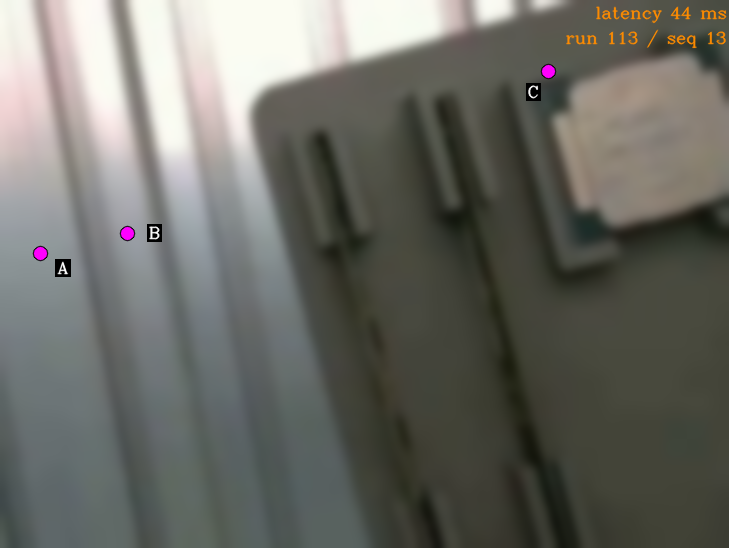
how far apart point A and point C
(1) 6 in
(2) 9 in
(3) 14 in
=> 1
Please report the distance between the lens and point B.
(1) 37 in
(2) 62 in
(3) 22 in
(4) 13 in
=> 4
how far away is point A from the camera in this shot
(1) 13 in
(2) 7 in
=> 1
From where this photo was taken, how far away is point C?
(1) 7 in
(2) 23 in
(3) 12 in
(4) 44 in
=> 3
